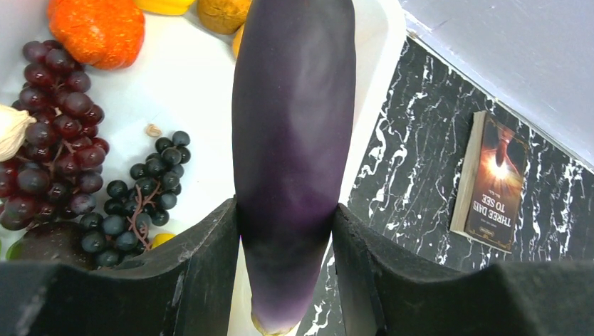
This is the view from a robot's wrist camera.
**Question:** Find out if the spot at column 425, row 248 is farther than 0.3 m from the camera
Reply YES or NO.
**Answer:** YES.

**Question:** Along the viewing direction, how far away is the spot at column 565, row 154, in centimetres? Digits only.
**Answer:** 63.4

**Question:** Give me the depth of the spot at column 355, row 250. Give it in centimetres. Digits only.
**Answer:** 9.2

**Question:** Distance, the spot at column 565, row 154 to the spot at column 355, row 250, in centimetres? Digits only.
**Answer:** 76.1

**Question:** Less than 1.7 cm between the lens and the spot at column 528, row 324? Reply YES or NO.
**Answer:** NO.

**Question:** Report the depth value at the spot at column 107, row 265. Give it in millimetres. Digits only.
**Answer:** 260

